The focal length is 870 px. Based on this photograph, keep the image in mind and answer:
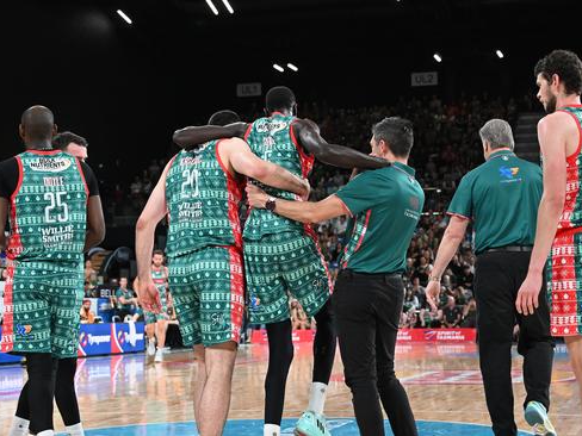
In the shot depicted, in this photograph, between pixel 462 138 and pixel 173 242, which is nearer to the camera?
pixel 173 242

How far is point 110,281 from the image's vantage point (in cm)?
2471

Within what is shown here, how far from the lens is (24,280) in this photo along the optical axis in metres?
4.87

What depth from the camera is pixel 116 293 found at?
20.2 meters

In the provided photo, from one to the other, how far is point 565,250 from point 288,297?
65.7 inches

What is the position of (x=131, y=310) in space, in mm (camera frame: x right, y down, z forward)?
(-3525, 2049, 19369)

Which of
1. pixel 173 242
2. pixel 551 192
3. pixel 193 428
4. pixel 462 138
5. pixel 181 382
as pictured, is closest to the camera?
pixel 551 192

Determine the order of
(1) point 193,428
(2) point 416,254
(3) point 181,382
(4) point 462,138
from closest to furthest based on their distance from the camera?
(1) point 193,428 < (3) point 181,382 < (2) point 416,254 < (4) point 462,138

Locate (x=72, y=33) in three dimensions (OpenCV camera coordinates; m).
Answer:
(-7.01, -5.91, 28.10)

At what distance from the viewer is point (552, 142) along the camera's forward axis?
13.5ft

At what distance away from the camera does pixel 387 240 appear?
4570mm

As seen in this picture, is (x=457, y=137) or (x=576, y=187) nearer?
(x=576, y=187)

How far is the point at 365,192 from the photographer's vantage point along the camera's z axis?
4531 millimetres

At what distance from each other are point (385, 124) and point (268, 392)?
165 cm

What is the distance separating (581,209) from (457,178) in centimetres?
2360

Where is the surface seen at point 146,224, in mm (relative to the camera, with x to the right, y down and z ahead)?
(-833, 38, 5024)

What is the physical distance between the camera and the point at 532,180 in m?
5.43

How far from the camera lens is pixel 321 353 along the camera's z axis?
5.09 m

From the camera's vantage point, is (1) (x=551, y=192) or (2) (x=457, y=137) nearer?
(1) (x=551, y=192)

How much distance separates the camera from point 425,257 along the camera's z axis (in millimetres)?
23533

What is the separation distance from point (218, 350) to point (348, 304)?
73 cm

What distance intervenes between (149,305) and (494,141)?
7.98 ft

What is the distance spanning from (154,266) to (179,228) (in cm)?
1060
